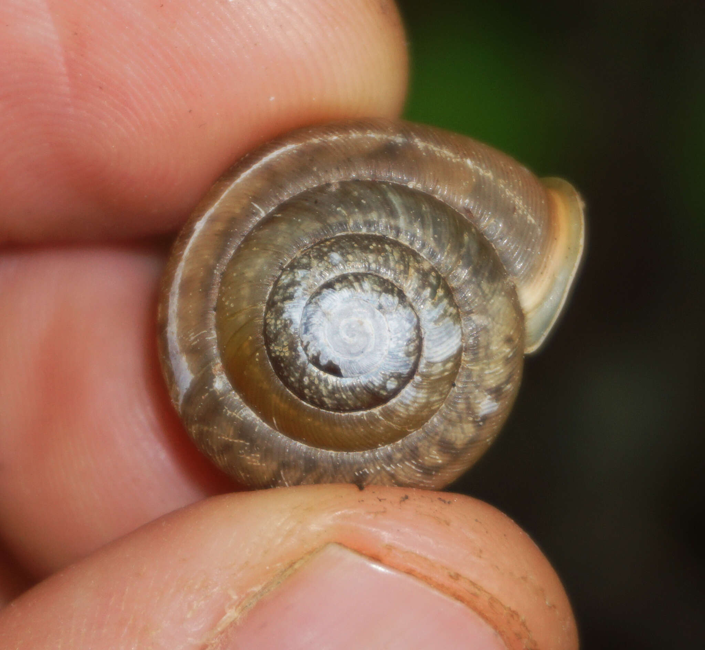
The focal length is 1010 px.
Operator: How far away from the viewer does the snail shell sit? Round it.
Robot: It's 5 cm away.
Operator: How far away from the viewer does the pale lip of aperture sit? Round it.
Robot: It's 5 cm away.
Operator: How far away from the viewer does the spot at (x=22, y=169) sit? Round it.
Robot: It's 6 cm away.
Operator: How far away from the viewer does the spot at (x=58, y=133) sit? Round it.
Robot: It's 6 cm away.
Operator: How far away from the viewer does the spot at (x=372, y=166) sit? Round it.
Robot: It's 5 cm away.
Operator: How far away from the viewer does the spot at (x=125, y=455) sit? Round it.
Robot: It's 7 cm away.
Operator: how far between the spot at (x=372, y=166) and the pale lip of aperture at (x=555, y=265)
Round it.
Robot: It's about 1 cm.
